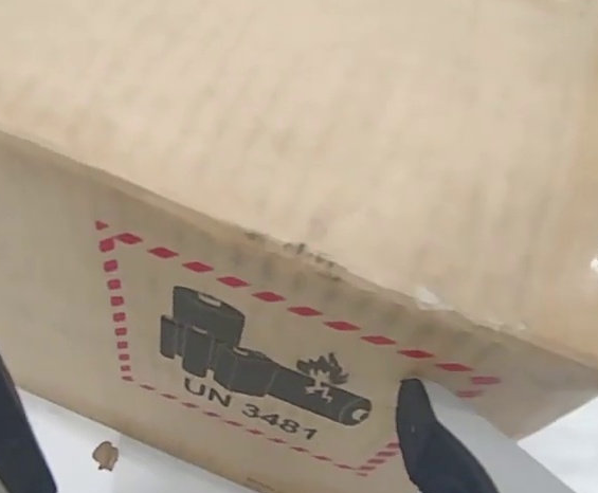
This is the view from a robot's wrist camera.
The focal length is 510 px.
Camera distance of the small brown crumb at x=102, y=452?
8.3 inches

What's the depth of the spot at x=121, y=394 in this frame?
7.2 inches

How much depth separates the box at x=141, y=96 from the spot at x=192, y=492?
4.2 inches

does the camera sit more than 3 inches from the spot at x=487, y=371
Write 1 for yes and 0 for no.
1

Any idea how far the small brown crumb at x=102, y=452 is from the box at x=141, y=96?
6.8 inches

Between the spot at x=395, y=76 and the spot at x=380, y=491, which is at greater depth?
the spot at x=380, y=491

